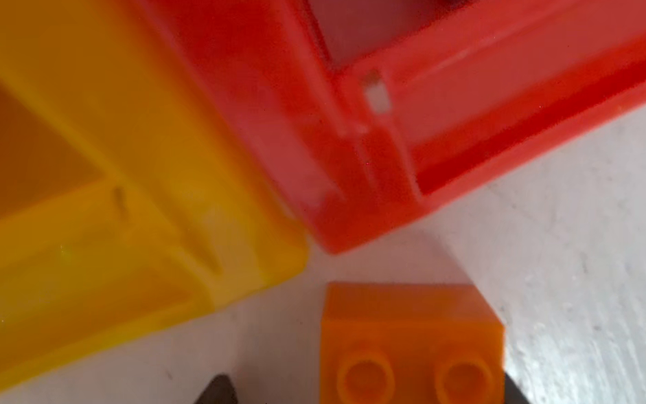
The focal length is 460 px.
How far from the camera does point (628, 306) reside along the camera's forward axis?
97 millimetres

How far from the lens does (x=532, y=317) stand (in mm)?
99

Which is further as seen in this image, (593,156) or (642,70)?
(593,156)

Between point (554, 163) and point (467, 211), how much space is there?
0.020m

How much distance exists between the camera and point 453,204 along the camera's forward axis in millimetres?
96

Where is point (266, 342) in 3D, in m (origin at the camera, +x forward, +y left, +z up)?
(0.103, 0.011, -0.027)

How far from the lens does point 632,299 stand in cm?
9.7

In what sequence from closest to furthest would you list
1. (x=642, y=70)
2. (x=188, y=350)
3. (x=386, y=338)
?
(x=642, y=70) < (x=386, y=338) < (x=188, y=350)

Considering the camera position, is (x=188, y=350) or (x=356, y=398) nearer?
(x=356, y=398)

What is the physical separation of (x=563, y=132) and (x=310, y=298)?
60 millimetres

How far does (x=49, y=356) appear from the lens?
0.071 meters

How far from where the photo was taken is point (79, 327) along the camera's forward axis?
0.224 ft

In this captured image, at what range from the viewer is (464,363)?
0.261ft

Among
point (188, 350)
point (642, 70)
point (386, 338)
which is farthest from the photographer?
point (188, 350)

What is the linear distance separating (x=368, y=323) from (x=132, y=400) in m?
0.059

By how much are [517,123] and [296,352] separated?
0.066m

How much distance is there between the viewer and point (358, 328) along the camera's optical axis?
8.2 cm

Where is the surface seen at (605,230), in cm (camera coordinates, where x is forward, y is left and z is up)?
(9.5, -6.0, -0.5)

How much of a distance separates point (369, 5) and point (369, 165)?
5.0 cm

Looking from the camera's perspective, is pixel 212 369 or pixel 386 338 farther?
pixel 212 369

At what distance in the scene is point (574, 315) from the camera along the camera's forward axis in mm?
98

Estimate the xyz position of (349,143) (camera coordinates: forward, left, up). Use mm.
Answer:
(48, -3, 6)

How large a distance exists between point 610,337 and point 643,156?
37mm
